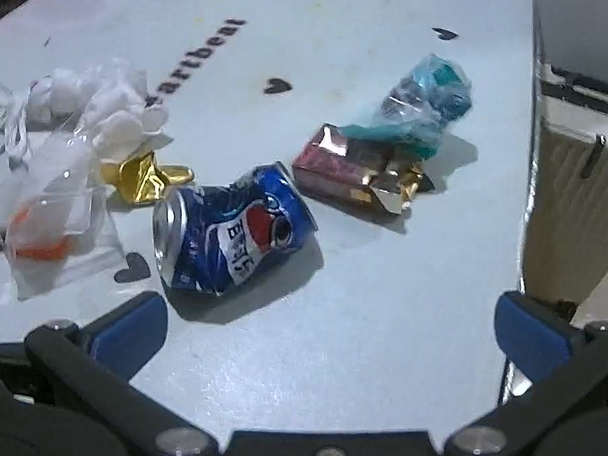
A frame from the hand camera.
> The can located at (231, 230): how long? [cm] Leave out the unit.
10.5
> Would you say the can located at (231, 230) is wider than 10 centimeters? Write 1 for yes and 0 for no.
0
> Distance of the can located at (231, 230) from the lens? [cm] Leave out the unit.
29.9
